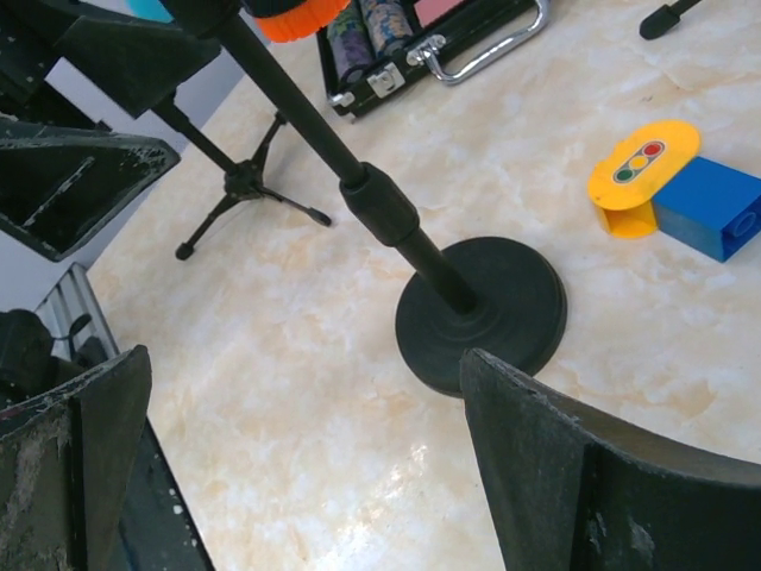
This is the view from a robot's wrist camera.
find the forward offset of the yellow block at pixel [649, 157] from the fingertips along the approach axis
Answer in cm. About 15.6 centimeters along the axis.
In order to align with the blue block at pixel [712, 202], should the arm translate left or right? Hmm, right.
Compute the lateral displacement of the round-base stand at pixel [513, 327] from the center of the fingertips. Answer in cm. About 11.8 centimeters to the right.
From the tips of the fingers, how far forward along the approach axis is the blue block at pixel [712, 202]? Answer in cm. Something like 11.3 centimeters.
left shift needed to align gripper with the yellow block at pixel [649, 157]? Nope.
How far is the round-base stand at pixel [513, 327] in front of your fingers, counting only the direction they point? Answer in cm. That'd be 9.6 centimeters.
